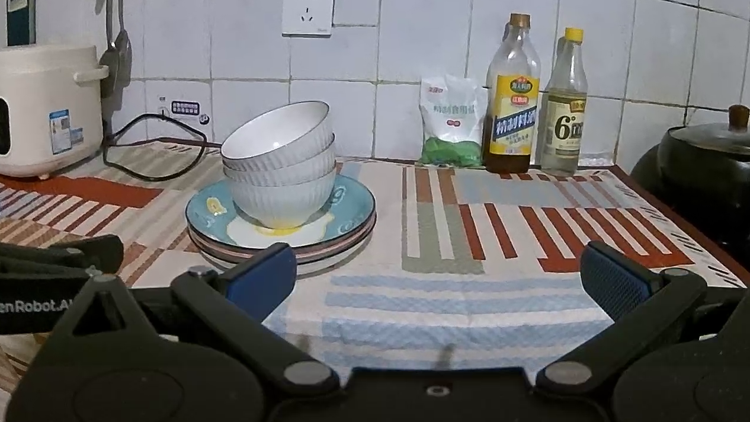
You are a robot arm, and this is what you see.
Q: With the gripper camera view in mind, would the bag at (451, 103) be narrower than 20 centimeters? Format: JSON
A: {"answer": true}
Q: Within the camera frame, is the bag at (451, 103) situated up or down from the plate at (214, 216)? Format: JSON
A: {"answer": "up"}
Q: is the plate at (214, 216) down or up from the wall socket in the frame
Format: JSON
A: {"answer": "down"}
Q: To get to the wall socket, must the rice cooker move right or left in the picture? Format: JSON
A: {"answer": "right"}
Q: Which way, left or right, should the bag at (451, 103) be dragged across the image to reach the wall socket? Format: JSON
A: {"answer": "left"}
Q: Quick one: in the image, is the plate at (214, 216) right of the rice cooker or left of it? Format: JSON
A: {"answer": "right"}
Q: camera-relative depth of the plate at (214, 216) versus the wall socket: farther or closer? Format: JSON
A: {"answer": "closer"}
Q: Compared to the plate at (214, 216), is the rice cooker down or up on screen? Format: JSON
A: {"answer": "up"}
